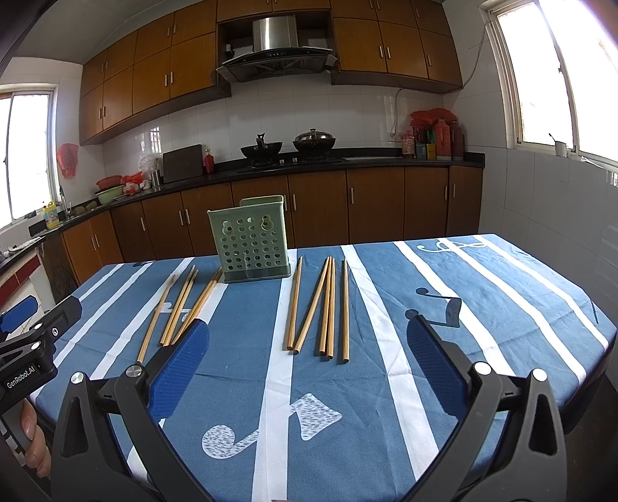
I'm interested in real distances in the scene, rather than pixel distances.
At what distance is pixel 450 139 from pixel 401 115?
1.752 feet

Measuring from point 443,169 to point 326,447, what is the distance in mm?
1826

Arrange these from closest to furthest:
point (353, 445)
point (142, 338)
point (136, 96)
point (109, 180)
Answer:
point (353, 445) → point (142, 338) → point (136, 96) → point (109, 180)

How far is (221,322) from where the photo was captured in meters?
0.333

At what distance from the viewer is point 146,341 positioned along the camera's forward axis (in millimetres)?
278

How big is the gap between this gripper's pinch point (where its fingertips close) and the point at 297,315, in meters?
0.221

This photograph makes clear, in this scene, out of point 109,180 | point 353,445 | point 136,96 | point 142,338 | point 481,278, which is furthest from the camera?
point 109,180

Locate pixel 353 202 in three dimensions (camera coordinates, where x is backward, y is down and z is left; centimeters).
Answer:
(-157.4, -32.9, -30.6)

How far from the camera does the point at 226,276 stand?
44.2 cm

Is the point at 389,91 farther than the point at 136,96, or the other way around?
the point at 389,91

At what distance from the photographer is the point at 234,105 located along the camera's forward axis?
176.8 cm

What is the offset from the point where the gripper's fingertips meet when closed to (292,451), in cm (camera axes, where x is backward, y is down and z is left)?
(-2.4, 14.0, 1.6)

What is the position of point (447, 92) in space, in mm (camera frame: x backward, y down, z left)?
(-1612, -1518, -1331)

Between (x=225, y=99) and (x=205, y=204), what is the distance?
105.5cm

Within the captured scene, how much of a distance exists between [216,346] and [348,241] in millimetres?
1473

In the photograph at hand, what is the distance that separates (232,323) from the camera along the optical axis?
1.079 feet

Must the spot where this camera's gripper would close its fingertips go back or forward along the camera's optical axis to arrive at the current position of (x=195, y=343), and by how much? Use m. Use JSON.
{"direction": "back", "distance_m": 0.034}

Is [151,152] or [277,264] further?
[151,152]

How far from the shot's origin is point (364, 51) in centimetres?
131.3

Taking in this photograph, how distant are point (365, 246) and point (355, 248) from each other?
0.031 metres

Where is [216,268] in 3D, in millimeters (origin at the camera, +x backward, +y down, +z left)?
(-505, 40, 205)

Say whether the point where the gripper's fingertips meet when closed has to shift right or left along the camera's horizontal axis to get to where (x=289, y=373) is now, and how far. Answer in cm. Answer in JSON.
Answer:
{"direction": "left", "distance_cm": 2.3}

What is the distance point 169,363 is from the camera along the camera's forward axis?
71 millimetres

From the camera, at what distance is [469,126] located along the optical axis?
150.9 cm

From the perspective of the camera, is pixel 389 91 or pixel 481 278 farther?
pixel 389 91

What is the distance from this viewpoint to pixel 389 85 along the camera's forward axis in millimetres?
1684

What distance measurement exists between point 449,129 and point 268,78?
1622mm
